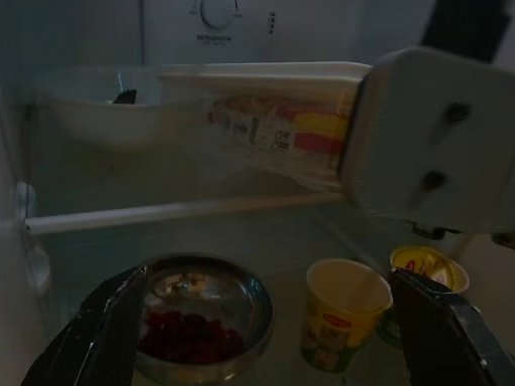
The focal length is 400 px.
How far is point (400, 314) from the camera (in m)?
0.100
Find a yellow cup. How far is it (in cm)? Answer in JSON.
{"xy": [345, 311], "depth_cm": 37.4}
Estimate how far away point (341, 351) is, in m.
0.404
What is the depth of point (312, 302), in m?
0.396
